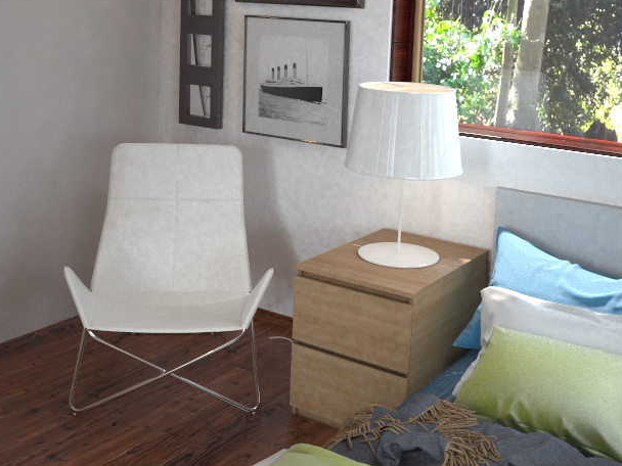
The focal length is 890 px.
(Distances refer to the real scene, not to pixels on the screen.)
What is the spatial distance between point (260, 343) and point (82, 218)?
91 centimetres

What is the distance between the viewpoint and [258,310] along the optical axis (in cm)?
396

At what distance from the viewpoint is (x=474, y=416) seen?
2.38 m

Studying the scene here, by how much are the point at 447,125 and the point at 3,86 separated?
168 cm

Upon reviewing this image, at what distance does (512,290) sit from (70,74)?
1928mm

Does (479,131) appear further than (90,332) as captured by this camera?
Yes

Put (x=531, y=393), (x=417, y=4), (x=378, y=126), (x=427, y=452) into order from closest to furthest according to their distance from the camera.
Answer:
1. (x=427, y=452)
2. (x=531, y=393)
3. (x=378, y=126)
4. (x=417, y=4)

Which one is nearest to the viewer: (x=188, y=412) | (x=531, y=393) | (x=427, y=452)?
(x=427, y=452)

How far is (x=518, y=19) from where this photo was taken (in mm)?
3202

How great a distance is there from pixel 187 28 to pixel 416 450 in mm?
2251

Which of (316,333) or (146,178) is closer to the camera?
(316,333)

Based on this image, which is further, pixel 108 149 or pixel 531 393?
pixel 108 149

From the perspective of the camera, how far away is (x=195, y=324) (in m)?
3.02

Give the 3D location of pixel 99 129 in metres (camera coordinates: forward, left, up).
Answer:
(3.78, 0.90, 0.44)

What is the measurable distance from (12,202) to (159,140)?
833 mm

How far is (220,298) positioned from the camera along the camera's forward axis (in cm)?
334

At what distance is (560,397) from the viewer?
2367mm

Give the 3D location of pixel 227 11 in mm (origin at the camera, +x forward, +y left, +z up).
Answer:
(3747, 359, 945)

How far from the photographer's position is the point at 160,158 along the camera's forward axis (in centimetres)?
345

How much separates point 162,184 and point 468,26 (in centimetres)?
132

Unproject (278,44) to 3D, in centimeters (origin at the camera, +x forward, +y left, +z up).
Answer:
(359, 13, 77)

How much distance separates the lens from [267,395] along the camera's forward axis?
3.28m

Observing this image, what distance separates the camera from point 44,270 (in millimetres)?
3699
